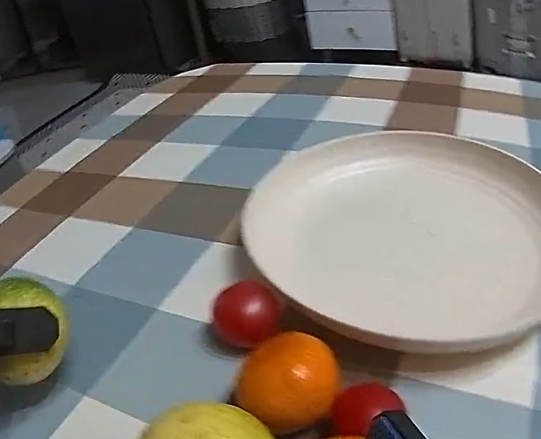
Prompt: Tell me which of the point at (459, 245) and the point at (444, 405) is more distant from the lens. Reply in plain English.
Response: Of the point at (459, 245) and the point at (444, 405), the one farther from the camera is the point at (459, 245).

Prompt: Compare the depth of the point at (389, 23) and the point at (354, 153). Which is farther? Reply in plain English.
Response: Ranking the point at (389, 23) and the point at (354, 153) by depth, the farther comes out as the point at (389, 23).

Prompt: In this picture, how far from the camera is the point at (10, 96)? Reply in plain English.
Response: The scene depth at the point at (10, 96) is 103.7 in.

Prompt: Please report the distance between the lens and the point at (410, 175). Reply in plain English.
Response: The point at (410, 175) appears at a camera distance of 13.2 in.

Prompt: I'm checking: the point at (245, 267) further than 5 in from the camera? Write 1 for yes and 0 for no.
Response: 1

